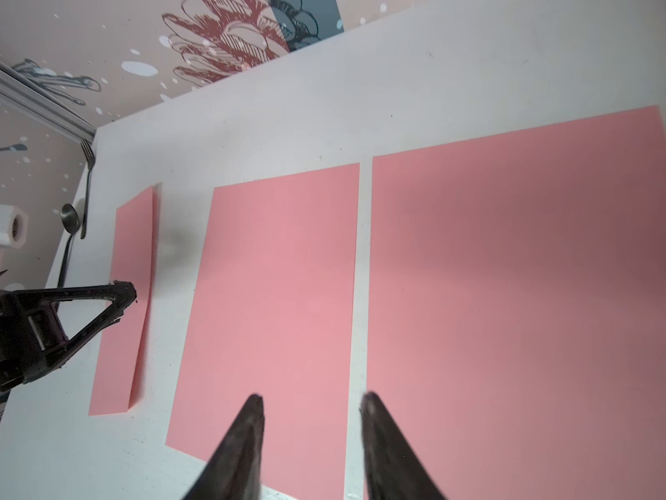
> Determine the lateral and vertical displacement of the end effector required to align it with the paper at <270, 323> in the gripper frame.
left 4.3 centimetres, down 11.1 centimetres
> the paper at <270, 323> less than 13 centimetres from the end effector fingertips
nope
